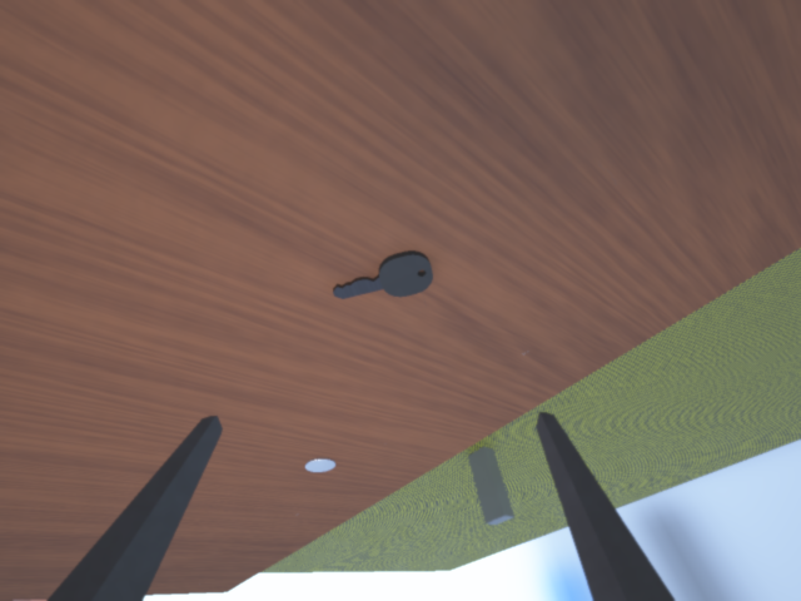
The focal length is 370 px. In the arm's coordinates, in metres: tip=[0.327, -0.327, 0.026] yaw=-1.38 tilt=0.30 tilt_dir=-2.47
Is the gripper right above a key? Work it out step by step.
Key: pixel (392, 277)
Spot straight below the gripper: (359, 234)
Gap right in the image ≈ 0.013 m
Gap up in the image ≈ -0.023 m
Image right, in the arm's axes = (cos(yaw), sin(yaw)) = (cos(-1.38), sin(-1.38)) = (0.190, -0.982)
Image up, in the arm's axes = (-sin(yaw), cos(yaw)) = (0.982, 0.190)
Move = gap right * image right + gap up * image up = 0.013 * (0.190, -0.982) + (-0.023) * (0.982, 0.190) = (-0.020, -0.017) m
New position = tip + move = (0.327, -0.327) + (-0.020, -0.017) = (0.307, -0.344) m
Length of the move = sqrt((-0.020)^2 + (-0.017)^2) = 0.026 m
Lined up (within 0.02 m)? 0.026 >= 0.02, so no
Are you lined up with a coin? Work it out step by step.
Coin: pixel (319, 465)
Spot straight below the gripper: (359, 234)
Gap right in the image ≈ -0.057 m
Gap up in the image ≈ -0.217 m
Image right, in the arm's axes = (cos(yaw), sin(yaw)) = (cos(-1.38), sin(-1.38)) = (0.190, -0.982)
Image up, in the arm's axes = (-sin(yaw), cos(yaw)) = (0.982, 0.190)
Move = gap right * image right + gap up * image up = -0.057 * (0.190, -0.982) + (-0.217) * (0.982, 0.190) = (-0.224, 0.015) m
New position = tip + move = (0.327, -0.327) + (-0.224, 0.015) = (0.103, -0.312) m
Length of the move = sqrt((-0.224)^2 + 0.015^2) = 0.225 m
Lined up (within 0.02 m)? 0.225 >= 0.02, so no
